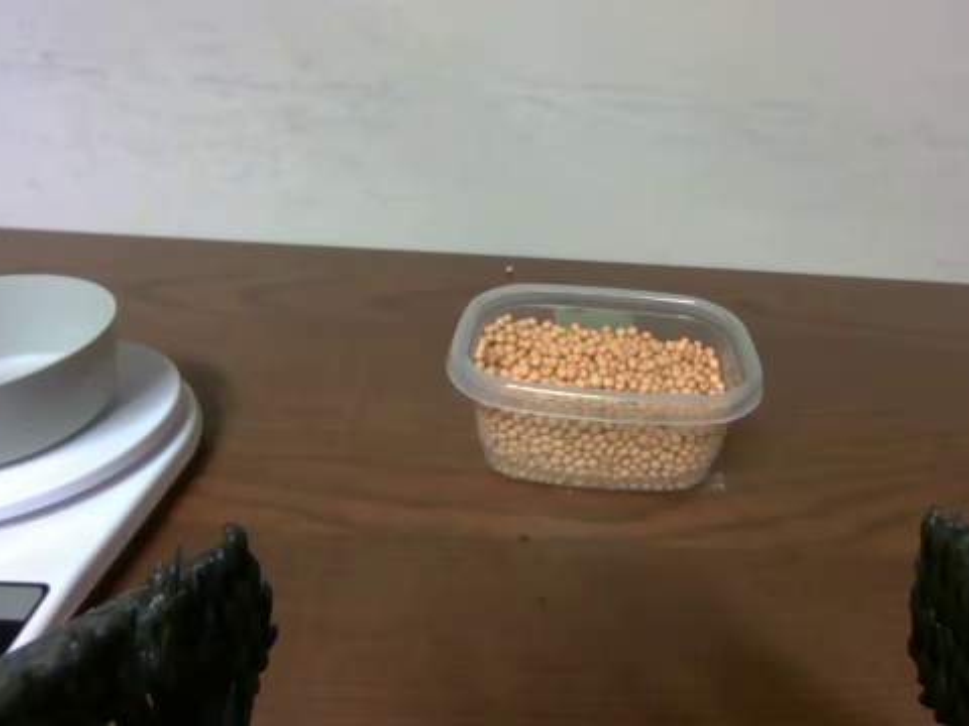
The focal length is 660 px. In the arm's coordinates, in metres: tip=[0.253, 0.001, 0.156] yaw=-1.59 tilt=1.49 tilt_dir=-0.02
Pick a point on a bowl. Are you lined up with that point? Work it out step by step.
Bowl: pixel (23, 323)
Going straight down, the gripper lands: below the picture
Error right in the picture: about -0.284 m
Error up in the picture: about 0.235 m
Picture right, in the arm's axes = (cos(yaw), sin(yaw)) = (cos(-1.59), sin(-1.59)) = (-0.019, -1.000)
Picture up, in the arm's axes = (-sin(yaw), cos(yaw)) = (1.000, -0.019)
Move = error right * picture right + error up * picture up = -0.284 * (-0.019, -1.000) + 0.235 * (1.000, -0.019) = (0.240, 0.280) m
Target = tip + move = (0.253, 0.001) + (0.240, 0.280) = (0.493, 0.281) m
Distance to move = sqrt(0.240^2 + 0.280^2) = 0.369 m
Lined up (within 0.02 m)? 0.369 >= 0.02, so no
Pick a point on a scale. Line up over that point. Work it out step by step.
Scale: pixel (41, 517)
Going straight down, the gripper lands: below the picture
Error right in the picture: about -0.227 m
Error up in the picture: about 0.146 m
Picture right, in the arm's axes = (cos(yaw), sin(yaw)) = (cos(-1.59), sin(-1.59)) = (-0.019, -1.000)
Picture up, in the arm's axes = (-sin(yaw), cos(yaw)) = (1.000, -0.019)
Move = error right * picture right + error up * picture up = -0.227 * (-0.019, -1.000) + 0.146 * (1.000, -0.019) = (0.150, 0.224) m
Target = tip + move = (0.253, 0.001) + (0.150, 0.224) = (0.403, 0.225) m
Distance to move = sqrt(0.150^2 + 0.224^2) = 0.270 m
Lined up before moving (within 0.02 m)? 0.270 >= 0.02, so no
